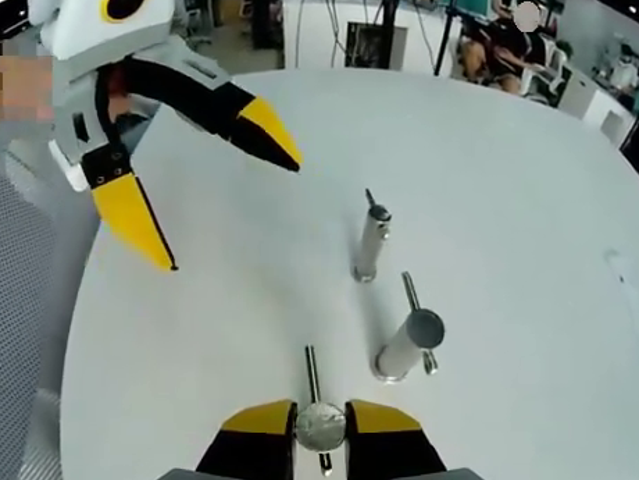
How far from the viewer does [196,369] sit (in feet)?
0.526

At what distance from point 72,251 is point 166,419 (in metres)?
0.212

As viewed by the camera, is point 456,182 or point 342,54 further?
point 342,54

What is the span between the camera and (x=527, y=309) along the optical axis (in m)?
0.193

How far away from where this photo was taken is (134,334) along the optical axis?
0.559 ft

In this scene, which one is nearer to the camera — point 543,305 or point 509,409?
point 509,409

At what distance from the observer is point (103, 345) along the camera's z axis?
0.162 m

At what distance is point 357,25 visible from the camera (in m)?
1.728

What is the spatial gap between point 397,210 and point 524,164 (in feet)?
0.789

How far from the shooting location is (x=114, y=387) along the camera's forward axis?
0.475 ft

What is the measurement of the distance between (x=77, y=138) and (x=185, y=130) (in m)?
0.260

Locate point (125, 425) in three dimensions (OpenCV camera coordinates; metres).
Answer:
(-0.124, 0.115, 0.130)

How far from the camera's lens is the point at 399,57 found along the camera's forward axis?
171.1 centimetres

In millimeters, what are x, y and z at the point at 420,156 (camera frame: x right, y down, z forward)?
(111, -94, 305)

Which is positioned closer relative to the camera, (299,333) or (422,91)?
(299,333)

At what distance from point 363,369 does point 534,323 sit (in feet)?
0.491

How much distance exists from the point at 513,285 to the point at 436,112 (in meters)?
0.287

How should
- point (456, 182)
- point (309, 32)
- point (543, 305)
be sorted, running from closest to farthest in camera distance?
point (543, 305) < point (456, 182) < point (309, 32)

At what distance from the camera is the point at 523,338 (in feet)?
0.583

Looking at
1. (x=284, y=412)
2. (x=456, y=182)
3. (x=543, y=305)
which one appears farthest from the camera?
(x=456, y=182)

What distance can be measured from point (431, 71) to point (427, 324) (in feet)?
7.079

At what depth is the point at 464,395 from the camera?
154 millimetres

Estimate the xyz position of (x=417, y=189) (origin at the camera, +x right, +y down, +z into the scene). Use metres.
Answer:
(0.093, -0.049, 0.269)
